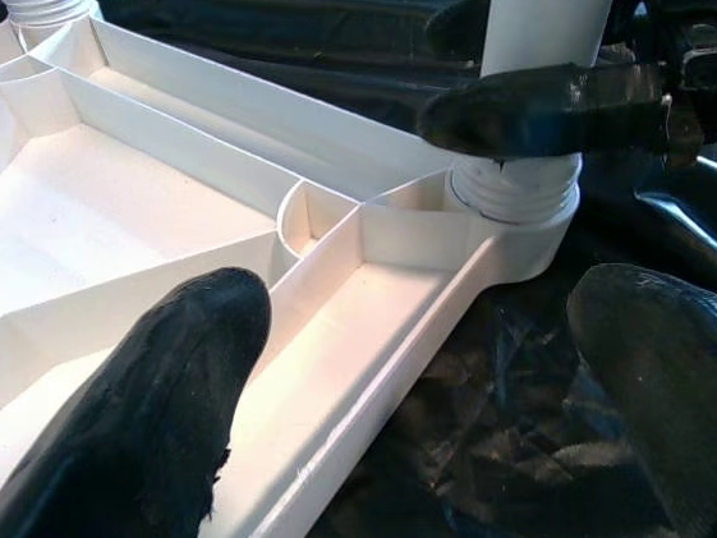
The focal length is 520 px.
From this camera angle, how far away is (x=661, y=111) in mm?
122

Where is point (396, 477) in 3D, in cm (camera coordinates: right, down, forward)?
(1.0, 5.6, 13.8)

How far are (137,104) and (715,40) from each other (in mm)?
214

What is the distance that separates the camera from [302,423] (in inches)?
5.60

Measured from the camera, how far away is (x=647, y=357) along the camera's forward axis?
0.077 metres

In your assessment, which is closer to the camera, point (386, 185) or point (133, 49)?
point (386, 185)

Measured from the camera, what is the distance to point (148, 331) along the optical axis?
6.9cm

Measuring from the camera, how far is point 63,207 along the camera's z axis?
0.221m

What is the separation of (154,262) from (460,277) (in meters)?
0.117

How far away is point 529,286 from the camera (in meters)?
0.176

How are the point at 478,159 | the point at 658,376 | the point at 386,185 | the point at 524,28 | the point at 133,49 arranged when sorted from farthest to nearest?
the point at 133,49 → the point at 386,185 → the point at 478,159 → the point at 524,28 → the point at 658,376

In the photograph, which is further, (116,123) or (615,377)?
(116,123)

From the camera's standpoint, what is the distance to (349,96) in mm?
271

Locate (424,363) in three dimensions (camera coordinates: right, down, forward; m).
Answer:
(0.019, 0.028, 0.151)

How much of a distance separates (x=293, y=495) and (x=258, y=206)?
0.427 ft

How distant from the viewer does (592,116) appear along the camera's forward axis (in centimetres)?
12.1

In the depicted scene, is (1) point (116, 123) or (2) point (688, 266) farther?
(1) point (116, 123)

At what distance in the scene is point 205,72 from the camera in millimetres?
257

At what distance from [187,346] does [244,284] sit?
0.074 ft

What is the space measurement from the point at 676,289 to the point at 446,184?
104 mm

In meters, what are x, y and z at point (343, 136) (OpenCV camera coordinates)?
(-0.007, -0.057, 0.222)

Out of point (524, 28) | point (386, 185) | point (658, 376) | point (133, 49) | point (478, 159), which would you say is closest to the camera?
point (658, 376)

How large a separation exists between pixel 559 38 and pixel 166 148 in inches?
6.77
